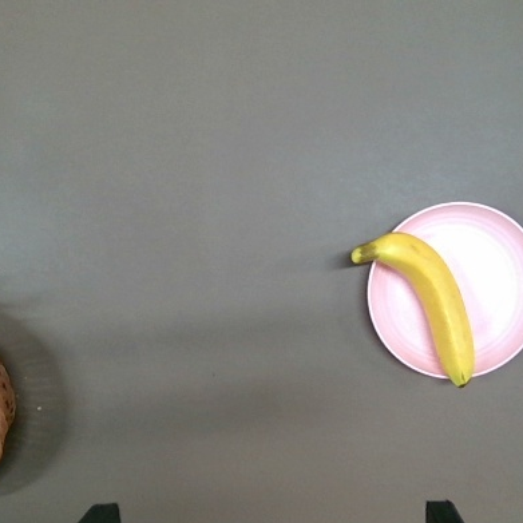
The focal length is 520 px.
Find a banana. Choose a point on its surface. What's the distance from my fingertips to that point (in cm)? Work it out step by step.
Where the fingertips would meet: pixel (274, 511), depth ≈ 16.4 cm
Banana: pixel (401, 250), depth ≈ 54.5 cm
Ahead = object depth − fingertip depth = 54.5 − 16.4 = 38.1 cm
Right of the fingertips ≈ 10.9 cm
Down from the fingertips ≈ -13.6 cm
Straight-line distance = √(ahead² + right² + down²) = √(38.1² + 10.9² + (-13.6)²) = 41.9 cm
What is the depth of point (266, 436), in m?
0.629
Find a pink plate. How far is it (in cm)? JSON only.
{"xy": [490, 254], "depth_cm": 57.8}
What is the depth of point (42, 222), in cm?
60.4
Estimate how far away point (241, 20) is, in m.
0.564
